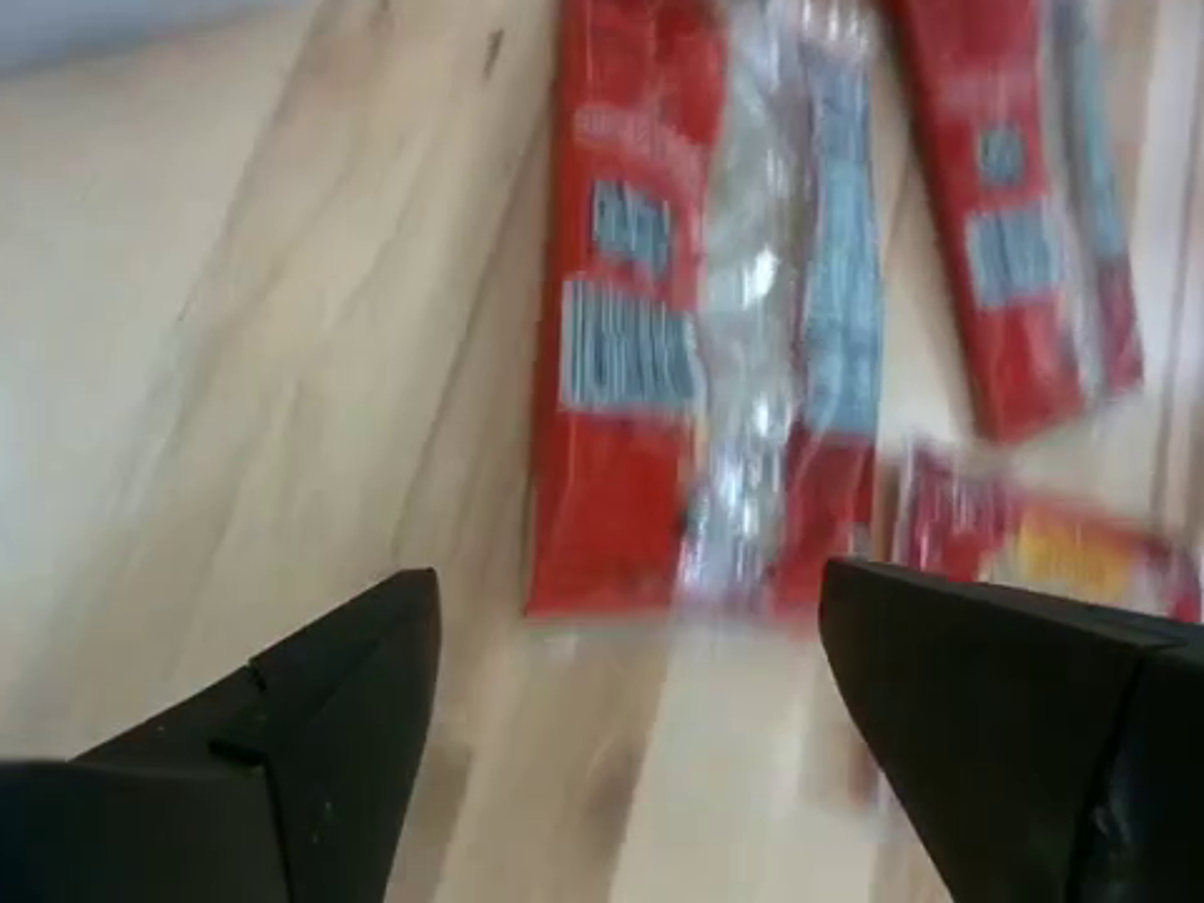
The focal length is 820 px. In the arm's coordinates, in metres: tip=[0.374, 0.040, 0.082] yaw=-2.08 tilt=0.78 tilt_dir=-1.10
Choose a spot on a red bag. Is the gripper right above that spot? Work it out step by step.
Red bag: pixel (1044, 560)
Going straight down, the gripper lands at: (428, 636)
Gap right in the image ≈ 0.204 m
Gap up in the image ≈ 0.029 m
Image right, in the arm's axes = (cos(yaw), sin(yaw)) = (cos(-2.08), sin(-2.08)) = (-0.487, -0.873)
Image up, in the arm's axes = (-sin(yaw), cos(yaw)) = (0.873, -0.487)
Move = gap right · image right + gap up · image up = 0.204 · (-0.487, -0.873) + 0.029 · (0.873, -0.487) = (-0.074, -0.192) m
New position = tip + move = (0.374, 0.040) + (-0.074, -0.192) = (0.300, -0.152) m
Distance to move = √((-0.074)² + (-0.192)²) = 0.206 m
Lined up (within 0.02 m)? 0.206 ≥ 0.02, so no
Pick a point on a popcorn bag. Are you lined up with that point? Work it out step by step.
Popcorn bag: pixel (711, 312)
Going straight down, the gripper lands at: (428, 636)
Gap right in the image ≈ 0.066 m
Gap up in the image ≈ 0.084 m
Image right, in the arm's axes = (cos(yaw), sin(yaw)) = (cos(-2.08), sin(-2.08)) = (-0.487, -0.873)
Image up, in the arm's axes = (-sin(yaw), cos(yaw)) = (0.873, -0.487)
Move = gap right · image right + gap up · image up = 0.066 · (-0.487, -0.873) + 0.084 · (0.873, -0.487) = (0.041, -0.099) m
New position = tip + move = (0.374, 0.040) + (0.041, -0.099) = (0.415, -0.059) m
Distance to move = √(0.041² + (-0.099)²) = 0.107 m
Lined up (within 0.02 m)? 0.107 ≥ 0.02, so no
